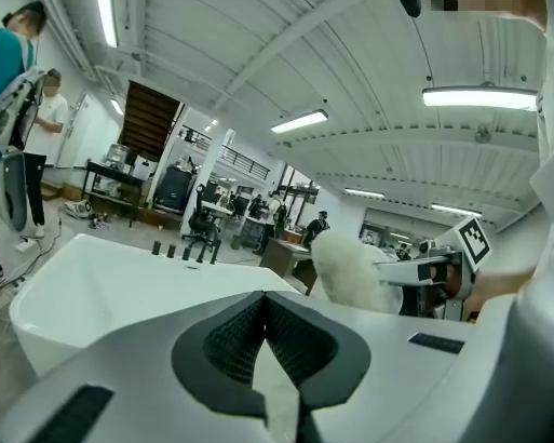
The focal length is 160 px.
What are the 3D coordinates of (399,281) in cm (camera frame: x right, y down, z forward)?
(14.1, 7.0, 16.3)

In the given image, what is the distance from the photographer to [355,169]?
3859 mm

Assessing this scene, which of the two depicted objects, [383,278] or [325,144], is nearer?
[383,278]

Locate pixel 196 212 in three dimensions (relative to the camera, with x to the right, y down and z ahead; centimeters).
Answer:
(-145.3, -15.8, 272.1)

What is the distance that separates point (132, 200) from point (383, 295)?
141.06 inches

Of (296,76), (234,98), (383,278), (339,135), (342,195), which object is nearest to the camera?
(383,278)

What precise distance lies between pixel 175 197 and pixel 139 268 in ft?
9.45

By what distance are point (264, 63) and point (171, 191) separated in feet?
9.70

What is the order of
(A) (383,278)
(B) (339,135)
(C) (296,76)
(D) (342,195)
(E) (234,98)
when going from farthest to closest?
(D) (342,195), (B) (339,135), (E) (234,98), (C) (296,76), (A) (383,278)

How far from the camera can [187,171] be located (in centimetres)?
319.8

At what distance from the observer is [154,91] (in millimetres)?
2304

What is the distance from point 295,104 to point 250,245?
127.70 inches

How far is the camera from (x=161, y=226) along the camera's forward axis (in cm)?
281.1

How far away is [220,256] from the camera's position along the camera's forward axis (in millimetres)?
2832

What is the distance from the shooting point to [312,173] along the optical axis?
4831 millimetres

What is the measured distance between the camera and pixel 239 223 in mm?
4870

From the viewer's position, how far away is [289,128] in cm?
248.8

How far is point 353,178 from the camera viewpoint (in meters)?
4.43

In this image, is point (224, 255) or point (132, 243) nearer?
point (132, 243)

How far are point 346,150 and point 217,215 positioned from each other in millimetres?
3072

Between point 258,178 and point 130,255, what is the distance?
16.071 feet

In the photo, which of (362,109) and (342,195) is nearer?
(362,109)

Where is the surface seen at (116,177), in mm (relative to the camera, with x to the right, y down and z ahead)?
(-2487, -661, 1804)
